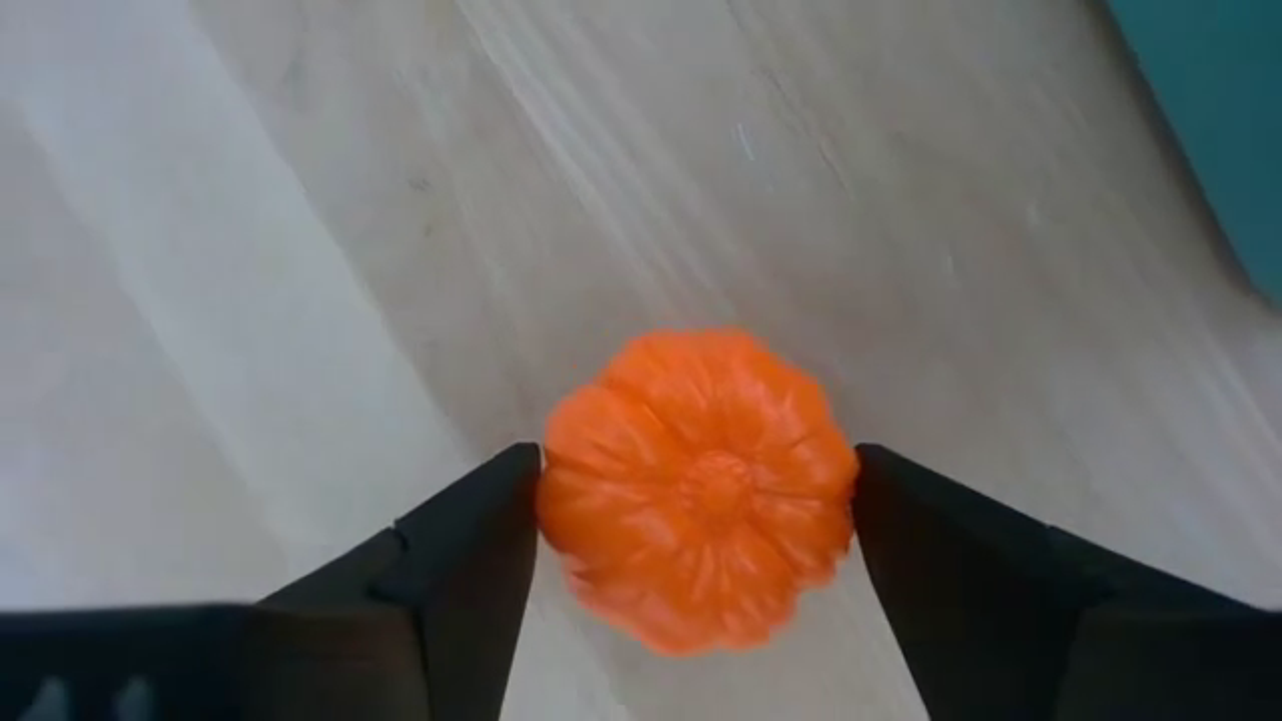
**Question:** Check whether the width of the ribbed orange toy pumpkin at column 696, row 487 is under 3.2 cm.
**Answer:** No

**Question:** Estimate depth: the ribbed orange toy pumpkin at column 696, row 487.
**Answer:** Close to 9.5 cm.

